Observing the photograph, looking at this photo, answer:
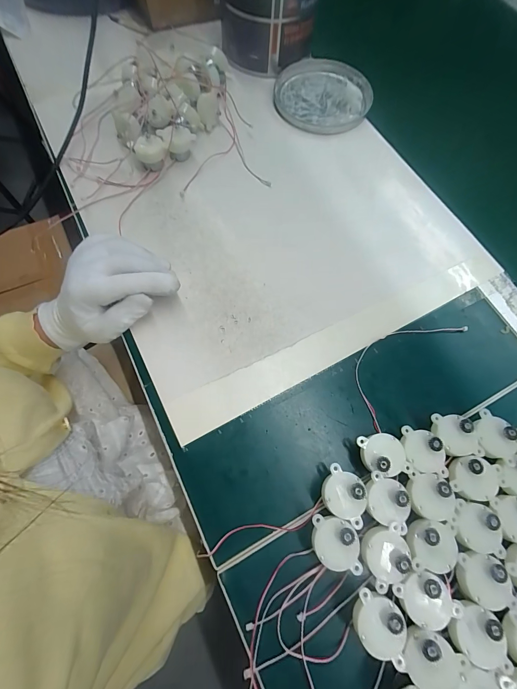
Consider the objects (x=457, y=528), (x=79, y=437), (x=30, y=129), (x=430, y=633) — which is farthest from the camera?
(x=30, y=129)

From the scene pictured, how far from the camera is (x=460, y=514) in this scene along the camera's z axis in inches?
9.20

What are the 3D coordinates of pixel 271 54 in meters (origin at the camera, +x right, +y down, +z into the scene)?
(0.017, -0.388, 0.403)

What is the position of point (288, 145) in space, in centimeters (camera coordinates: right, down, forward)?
(3.8, -25.4, 38.6)

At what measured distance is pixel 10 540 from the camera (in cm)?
16.9

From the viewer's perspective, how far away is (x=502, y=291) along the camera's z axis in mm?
328

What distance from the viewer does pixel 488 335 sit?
1.024ft

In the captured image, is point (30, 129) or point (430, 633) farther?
point (30, 129)

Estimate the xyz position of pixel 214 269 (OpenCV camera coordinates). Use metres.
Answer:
(-0.046, -0.079, 0.321)

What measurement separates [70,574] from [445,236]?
441 millimetres

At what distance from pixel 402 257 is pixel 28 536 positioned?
1.251ft

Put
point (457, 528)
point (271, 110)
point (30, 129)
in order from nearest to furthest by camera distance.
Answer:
1. point (457, 528)
2. point (271, 110)
3. point (30, 129)

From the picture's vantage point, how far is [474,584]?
219mm

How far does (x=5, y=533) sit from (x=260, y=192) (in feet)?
1.218

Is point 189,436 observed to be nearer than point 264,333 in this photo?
Yes

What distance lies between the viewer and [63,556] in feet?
0.616

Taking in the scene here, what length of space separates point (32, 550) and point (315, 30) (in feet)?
2.034

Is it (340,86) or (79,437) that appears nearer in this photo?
(79,437)

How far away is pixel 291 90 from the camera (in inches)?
16.37

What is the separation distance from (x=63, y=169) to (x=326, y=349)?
0.363 metres

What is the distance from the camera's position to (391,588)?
0.219m

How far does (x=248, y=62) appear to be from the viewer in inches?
16.34

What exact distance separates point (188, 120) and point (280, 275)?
8.74 inches
